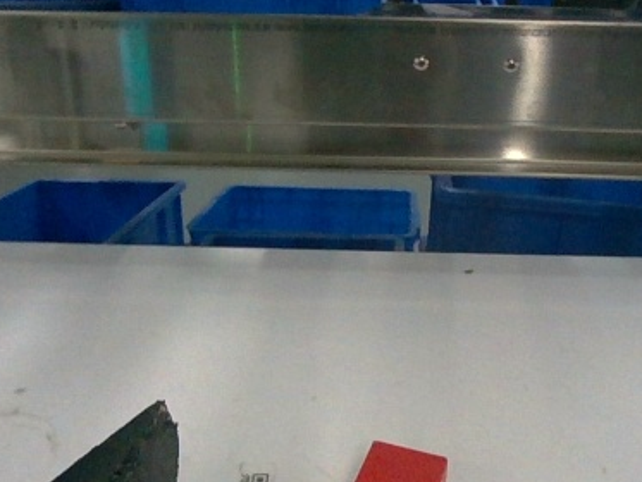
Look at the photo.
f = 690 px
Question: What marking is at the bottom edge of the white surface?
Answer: A small black-and-white square printed pattern

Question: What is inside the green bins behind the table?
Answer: The bins behind the table are blue, not green, and their contents can't be seen.

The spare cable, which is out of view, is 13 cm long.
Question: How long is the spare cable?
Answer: 13 cm

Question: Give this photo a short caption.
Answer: Red object on a white table near blue bins

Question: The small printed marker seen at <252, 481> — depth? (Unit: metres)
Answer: About 0.339 m

